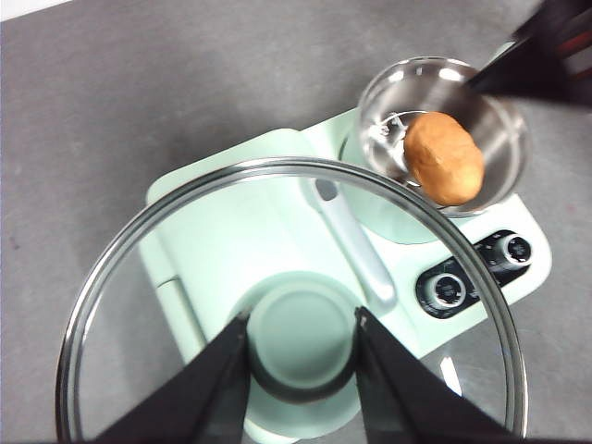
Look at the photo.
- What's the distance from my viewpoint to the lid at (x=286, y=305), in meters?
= 0.106
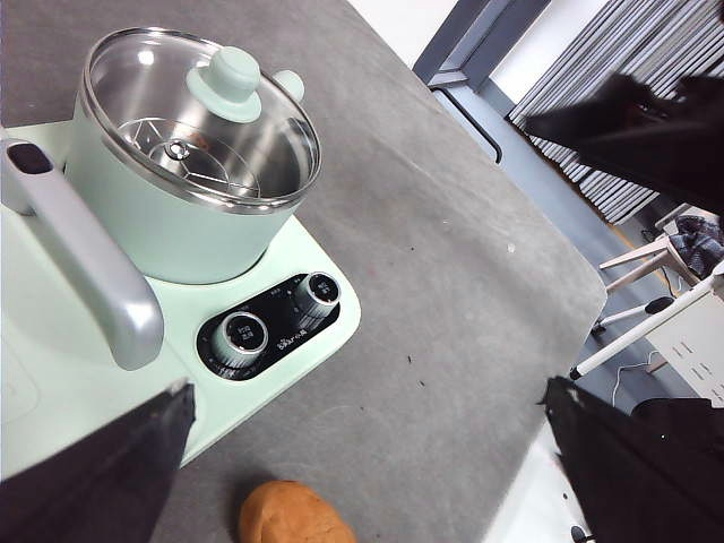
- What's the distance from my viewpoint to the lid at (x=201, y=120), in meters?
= 0.343
